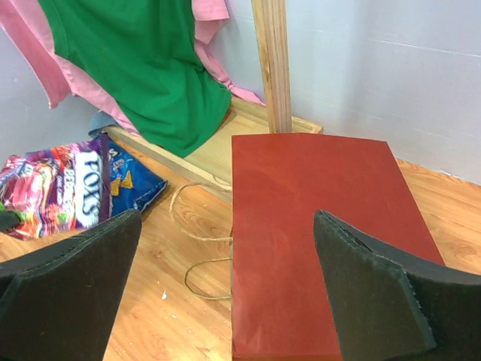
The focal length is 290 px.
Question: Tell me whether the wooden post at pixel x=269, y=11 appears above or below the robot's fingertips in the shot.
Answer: The wooden post at pixel x=269, y=11 appears above the robot's fingertips in the shot.

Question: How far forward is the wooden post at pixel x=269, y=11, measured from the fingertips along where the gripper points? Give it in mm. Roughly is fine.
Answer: That'd be 297 mm.

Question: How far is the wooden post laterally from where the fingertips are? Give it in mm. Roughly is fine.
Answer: For the wooden post: 44 mm right.

